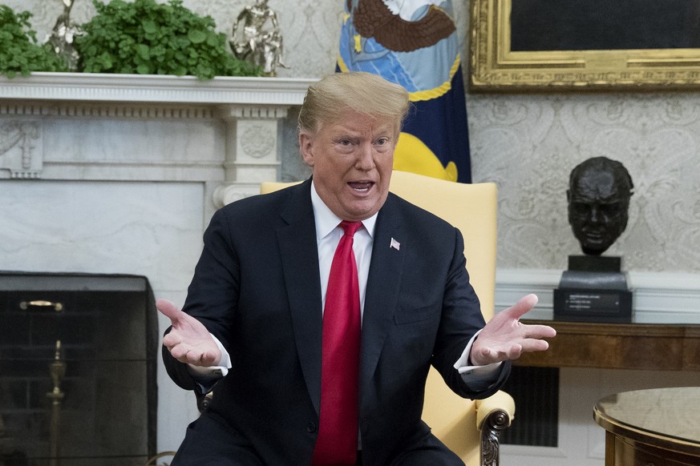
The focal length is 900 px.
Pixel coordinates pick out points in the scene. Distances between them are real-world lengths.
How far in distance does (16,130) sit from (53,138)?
6.0 inches

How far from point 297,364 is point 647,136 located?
2364 mm

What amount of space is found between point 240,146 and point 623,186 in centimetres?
156

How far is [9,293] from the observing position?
148 inches

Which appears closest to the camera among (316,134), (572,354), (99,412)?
(316,134)

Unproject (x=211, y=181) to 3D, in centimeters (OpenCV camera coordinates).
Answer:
(-60, -22, 391)

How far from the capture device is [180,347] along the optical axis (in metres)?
1.70

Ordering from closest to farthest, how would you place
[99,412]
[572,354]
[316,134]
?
[316,134], [572,354], [99,412]

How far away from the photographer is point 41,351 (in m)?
3.75

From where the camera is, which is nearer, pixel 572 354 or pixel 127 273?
pixel 572 354

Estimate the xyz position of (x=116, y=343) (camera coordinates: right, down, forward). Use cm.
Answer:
(-99, 47, 383)

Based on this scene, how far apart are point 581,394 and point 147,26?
2.35 meters

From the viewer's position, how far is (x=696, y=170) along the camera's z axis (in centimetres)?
374

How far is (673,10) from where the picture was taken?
143 inches

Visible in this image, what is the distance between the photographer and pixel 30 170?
3.85 meters

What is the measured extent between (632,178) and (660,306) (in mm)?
542

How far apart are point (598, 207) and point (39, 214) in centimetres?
234

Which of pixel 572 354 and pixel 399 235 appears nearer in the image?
pixel 399 235

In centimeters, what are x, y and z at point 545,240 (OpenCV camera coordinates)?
(84, 3, 387)

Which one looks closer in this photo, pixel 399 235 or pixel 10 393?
pixel 399 235

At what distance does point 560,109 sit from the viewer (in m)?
3.83

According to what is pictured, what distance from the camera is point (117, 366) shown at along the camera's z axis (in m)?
3.82

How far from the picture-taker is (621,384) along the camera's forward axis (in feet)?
12.4
